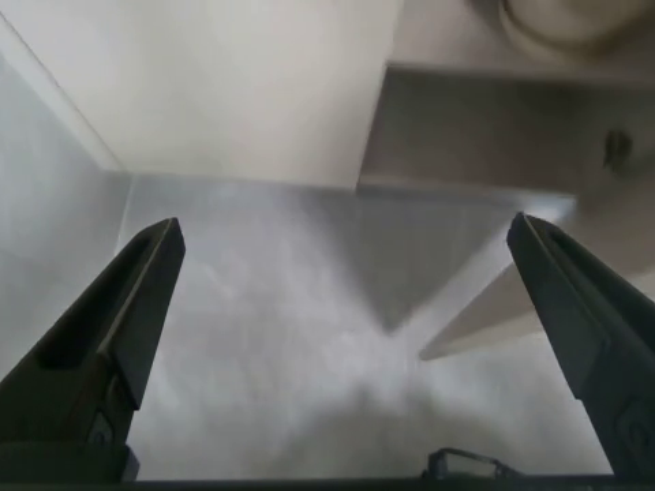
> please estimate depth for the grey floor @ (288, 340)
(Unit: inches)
Approximately 31 in
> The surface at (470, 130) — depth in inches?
Approximately 30 in
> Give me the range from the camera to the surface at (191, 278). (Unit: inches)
Approximately 31 in
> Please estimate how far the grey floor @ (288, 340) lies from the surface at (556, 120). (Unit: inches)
Approximately 24 in
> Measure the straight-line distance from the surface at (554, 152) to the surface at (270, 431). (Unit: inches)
Approximately 27 in
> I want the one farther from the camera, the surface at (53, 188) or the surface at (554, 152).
The surface at (554, 152)
